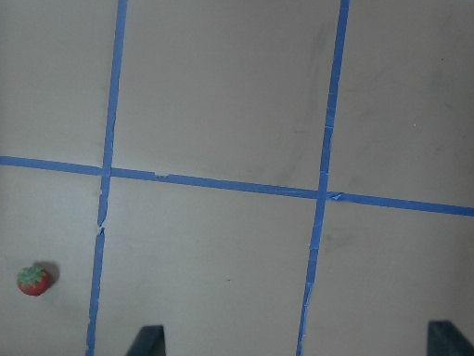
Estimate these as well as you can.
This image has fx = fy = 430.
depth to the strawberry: 18 inches
